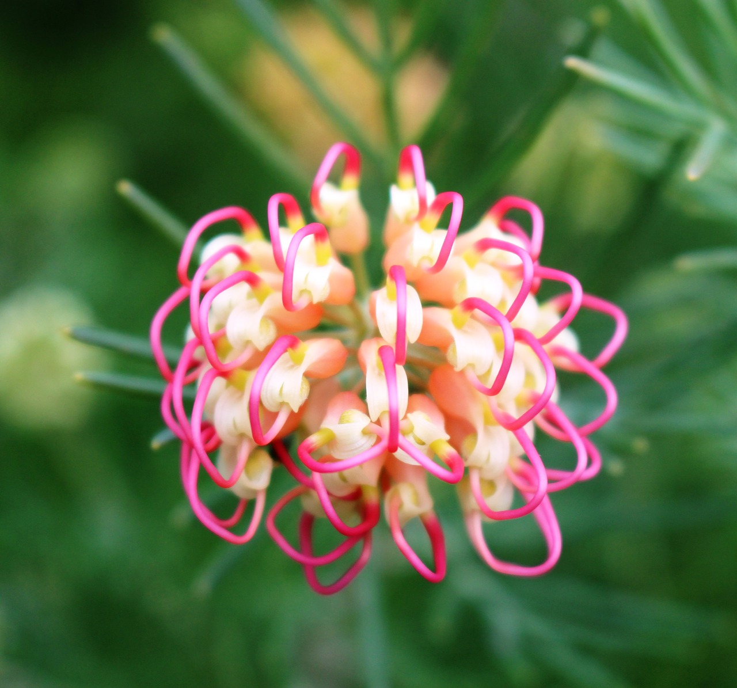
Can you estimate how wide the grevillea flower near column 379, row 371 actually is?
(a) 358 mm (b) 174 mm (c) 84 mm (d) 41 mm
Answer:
(d) 41 mm
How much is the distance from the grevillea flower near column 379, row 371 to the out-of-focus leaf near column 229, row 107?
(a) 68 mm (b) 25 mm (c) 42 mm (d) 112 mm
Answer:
(c) 42 mm
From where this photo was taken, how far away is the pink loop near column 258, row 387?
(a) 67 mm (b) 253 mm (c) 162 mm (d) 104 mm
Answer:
(d) 104 mm
